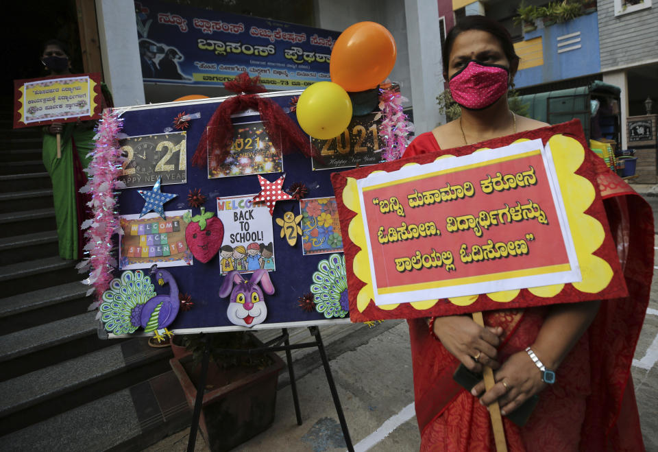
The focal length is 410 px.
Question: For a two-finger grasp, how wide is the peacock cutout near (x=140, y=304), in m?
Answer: 0.28 m

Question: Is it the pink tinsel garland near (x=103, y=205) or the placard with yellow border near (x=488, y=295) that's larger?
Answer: The pink tinsel garland

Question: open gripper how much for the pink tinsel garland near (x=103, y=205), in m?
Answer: 0.10 m

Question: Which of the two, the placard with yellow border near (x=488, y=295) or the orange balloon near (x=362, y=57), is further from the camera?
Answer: The orange balloon

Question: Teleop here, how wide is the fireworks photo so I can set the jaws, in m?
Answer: 0.25 m

